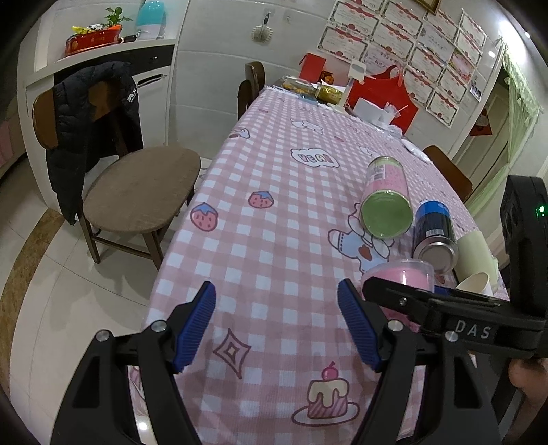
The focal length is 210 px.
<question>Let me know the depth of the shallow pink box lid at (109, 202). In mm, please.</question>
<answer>The camera can't see the shallow pink box lid from here.</answer>
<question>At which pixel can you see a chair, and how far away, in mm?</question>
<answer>(136, 191), 555 mm</answer>
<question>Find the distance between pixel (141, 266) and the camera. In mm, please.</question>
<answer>~817 mm</answer>
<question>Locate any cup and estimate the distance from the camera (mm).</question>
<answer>(400, 274), 139 mm</answer>
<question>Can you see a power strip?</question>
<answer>no</answer>
